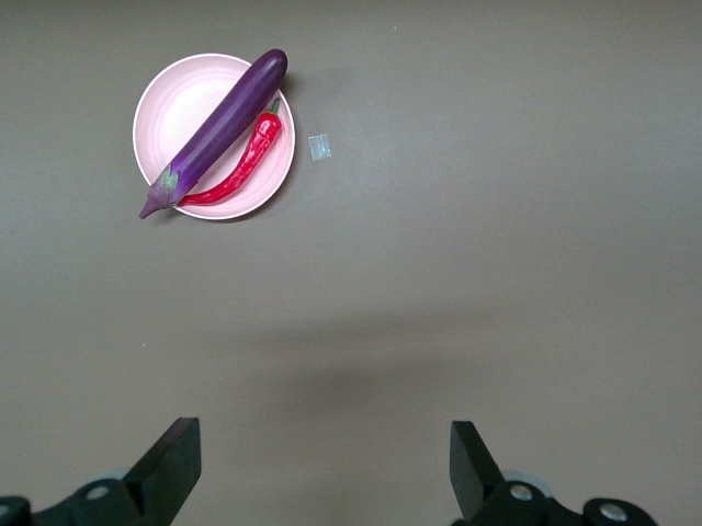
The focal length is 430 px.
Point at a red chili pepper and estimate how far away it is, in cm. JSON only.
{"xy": [269, 125], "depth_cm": 51.2}
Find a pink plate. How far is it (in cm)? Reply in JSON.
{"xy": [183, 93], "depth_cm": 52.6}
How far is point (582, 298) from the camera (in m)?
0.55
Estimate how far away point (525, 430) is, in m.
0.57
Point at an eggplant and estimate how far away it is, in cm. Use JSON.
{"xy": [257, 87], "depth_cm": 48.2}
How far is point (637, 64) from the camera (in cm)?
52.4
